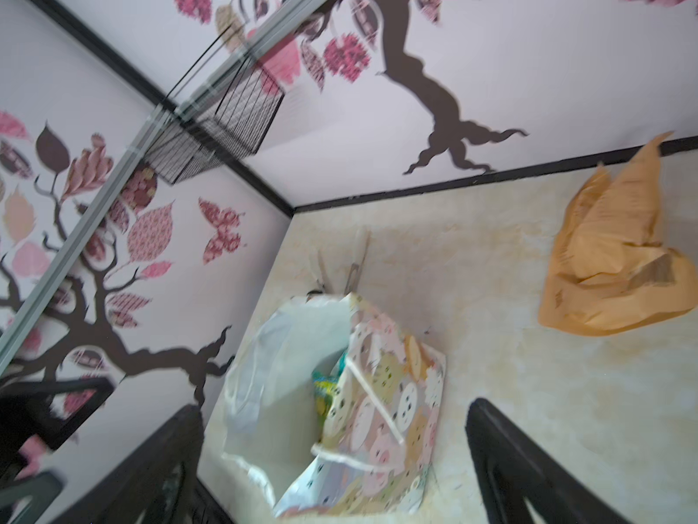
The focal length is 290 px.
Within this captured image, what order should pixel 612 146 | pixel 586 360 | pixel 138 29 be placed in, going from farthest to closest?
pixel 138 29, pixel 612 146, pixel 586 360

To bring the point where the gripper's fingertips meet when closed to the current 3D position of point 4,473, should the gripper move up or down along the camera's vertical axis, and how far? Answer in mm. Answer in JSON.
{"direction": "down", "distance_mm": 111}

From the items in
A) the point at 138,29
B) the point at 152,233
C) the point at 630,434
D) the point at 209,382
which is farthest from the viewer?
the point at 209,382

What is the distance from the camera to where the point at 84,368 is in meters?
0.62

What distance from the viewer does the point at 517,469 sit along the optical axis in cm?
7.5

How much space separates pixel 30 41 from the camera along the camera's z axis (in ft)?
1.73

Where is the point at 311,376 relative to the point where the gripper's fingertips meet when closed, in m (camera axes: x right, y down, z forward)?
(-0.053, 0.116, 0.359)

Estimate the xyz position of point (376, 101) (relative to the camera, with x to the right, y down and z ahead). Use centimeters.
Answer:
(5.2, -29.5, 56.6)

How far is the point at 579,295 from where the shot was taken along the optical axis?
373 millimetres

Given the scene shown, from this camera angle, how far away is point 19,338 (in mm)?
526

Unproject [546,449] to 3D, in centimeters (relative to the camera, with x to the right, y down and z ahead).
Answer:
(23.6, 20.9, 37.5)

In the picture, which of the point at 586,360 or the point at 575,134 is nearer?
the point at 586,360

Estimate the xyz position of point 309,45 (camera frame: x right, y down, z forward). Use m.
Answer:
(-0.072, -0.361, 0.502)

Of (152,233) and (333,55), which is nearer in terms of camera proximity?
(333,55)

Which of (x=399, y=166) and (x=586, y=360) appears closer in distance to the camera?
(x=586, y=360)

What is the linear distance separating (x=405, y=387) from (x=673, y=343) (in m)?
0.30

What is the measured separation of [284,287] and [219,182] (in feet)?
1.14

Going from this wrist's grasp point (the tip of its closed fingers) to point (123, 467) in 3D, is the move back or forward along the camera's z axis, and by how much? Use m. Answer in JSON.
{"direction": "back", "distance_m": 0.030}

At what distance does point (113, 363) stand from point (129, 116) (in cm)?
54.5

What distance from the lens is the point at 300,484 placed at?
255 millimetres

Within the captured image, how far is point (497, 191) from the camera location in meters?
0.57

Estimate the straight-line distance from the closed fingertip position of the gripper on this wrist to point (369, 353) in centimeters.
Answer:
21.5

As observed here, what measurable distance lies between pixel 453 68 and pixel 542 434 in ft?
1.66

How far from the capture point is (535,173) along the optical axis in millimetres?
551

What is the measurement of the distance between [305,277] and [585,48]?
662 millimetres

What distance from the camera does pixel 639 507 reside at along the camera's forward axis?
319 millimetres

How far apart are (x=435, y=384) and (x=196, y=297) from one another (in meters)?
0.67
